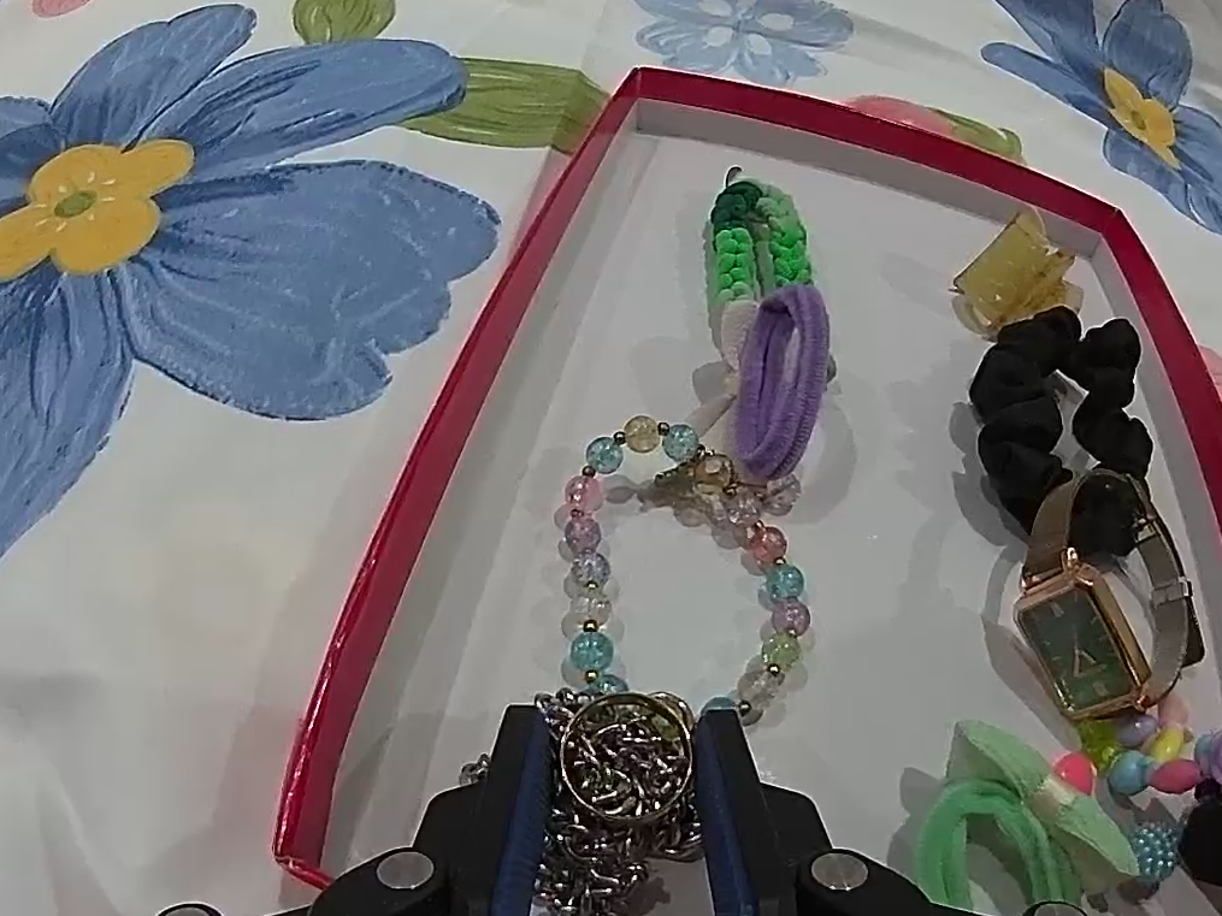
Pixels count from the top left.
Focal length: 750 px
Would pushing the purple scrunchie near (784, 378) to the right, as seen from the camera, move it toward the black scrunchie near (1011, 394)?
yes
If the purple scrunchie near (784, 378) were stacked directly on top of the black scrunchie near (1011, 394), which way would the purple scrunchie near (784, 378) have to shift sideways in the image: right or left?
right
